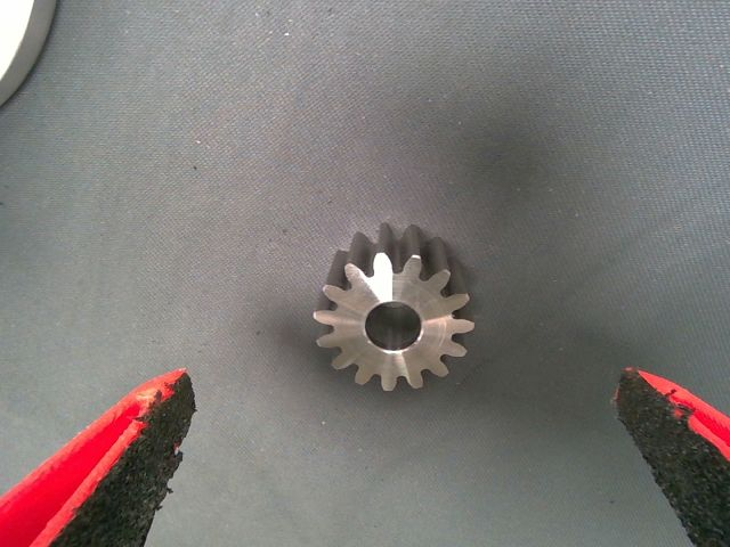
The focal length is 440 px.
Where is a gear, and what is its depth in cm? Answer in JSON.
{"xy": [394, 291], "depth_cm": 11.1}
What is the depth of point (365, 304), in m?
0.113
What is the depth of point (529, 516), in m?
0.176
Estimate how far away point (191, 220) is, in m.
0.132
